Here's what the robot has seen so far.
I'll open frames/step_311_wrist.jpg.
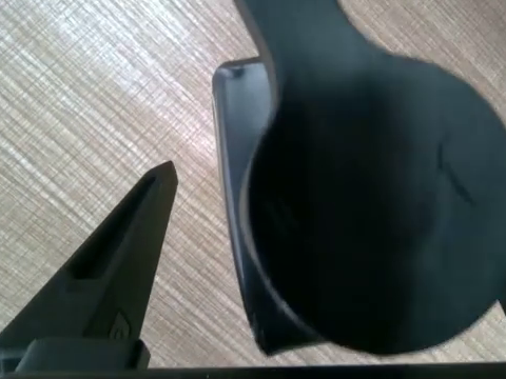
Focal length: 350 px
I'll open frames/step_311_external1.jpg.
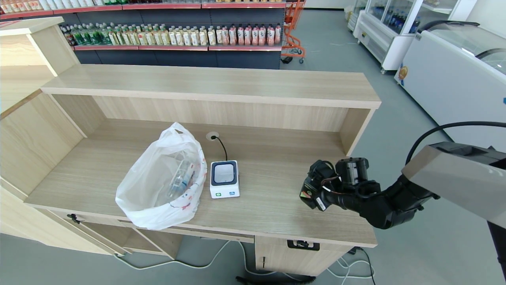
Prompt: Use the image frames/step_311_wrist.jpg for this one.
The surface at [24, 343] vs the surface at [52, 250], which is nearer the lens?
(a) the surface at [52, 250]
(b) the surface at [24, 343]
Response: (b) the surface at [24, 343]

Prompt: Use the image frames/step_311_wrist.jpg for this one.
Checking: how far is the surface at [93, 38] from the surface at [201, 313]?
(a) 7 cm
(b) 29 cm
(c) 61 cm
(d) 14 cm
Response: (d) 14 cm

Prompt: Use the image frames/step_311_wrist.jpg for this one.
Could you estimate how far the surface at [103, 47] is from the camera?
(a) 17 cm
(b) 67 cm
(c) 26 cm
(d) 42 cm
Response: (a) 17 cm

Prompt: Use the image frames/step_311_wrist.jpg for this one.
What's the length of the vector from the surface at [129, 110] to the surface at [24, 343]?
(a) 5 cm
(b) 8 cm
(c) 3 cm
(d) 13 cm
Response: (d) 13 cm

